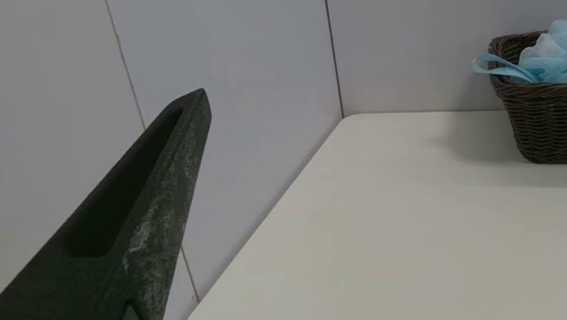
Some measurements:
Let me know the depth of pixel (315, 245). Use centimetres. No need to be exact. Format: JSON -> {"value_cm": 45}
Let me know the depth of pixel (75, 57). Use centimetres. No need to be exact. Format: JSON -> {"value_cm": 30}
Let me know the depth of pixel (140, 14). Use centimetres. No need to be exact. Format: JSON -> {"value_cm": 34}
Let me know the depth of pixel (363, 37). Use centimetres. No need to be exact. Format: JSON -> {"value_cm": 67}
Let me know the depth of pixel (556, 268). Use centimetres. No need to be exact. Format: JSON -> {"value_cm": 35}
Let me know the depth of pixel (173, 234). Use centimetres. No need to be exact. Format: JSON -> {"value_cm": 10}
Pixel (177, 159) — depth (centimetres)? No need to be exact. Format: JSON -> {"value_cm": 10}
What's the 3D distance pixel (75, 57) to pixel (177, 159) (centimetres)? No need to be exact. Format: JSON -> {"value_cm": 23}
